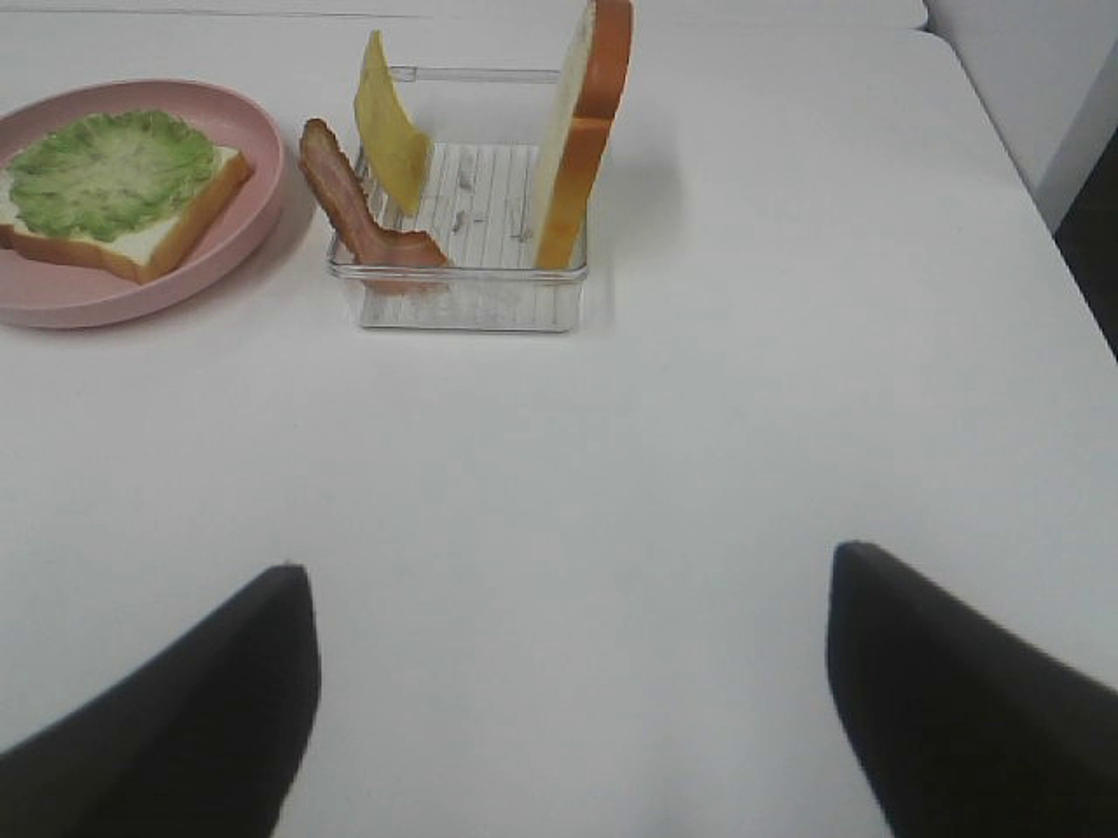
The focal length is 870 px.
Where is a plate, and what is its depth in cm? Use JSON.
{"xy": [41, 295], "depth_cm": 48.6}
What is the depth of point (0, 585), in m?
0.38
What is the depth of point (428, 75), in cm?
55.5
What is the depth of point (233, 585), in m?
0.38
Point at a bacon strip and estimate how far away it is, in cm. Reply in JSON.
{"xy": [374, 245], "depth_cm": 45.5}
